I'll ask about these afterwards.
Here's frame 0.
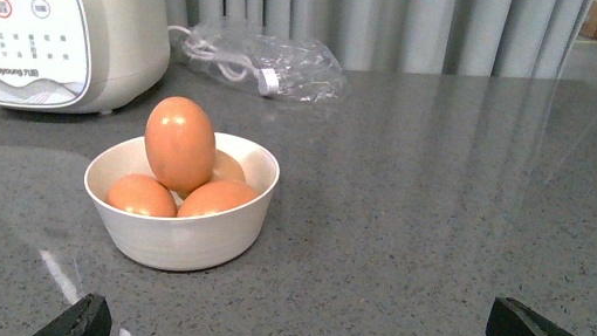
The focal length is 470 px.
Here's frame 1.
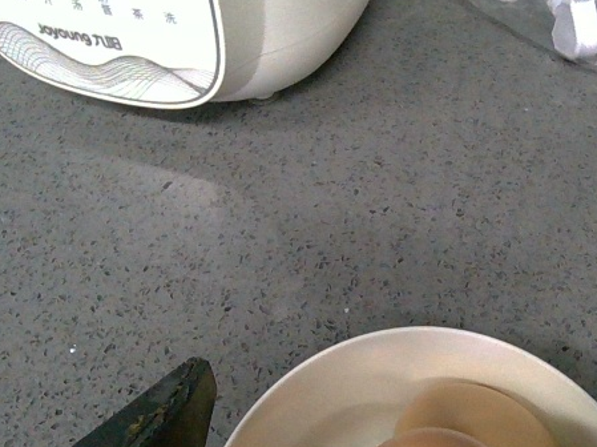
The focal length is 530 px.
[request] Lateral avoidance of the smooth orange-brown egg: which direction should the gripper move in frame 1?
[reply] left
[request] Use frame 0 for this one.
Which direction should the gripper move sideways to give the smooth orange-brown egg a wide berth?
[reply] right
